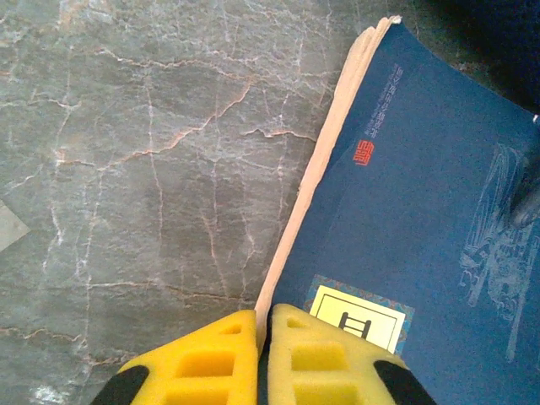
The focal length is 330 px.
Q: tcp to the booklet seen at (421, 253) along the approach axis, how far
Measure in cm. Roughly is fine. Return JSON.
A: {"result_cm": 2}
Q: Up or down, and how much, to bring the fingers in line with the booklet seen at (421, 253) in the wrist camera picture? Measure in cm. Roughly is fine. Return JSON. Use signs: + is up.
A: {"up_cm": 1}
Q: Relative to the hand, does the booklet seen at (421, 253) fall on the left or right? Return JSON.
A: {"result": "right"}
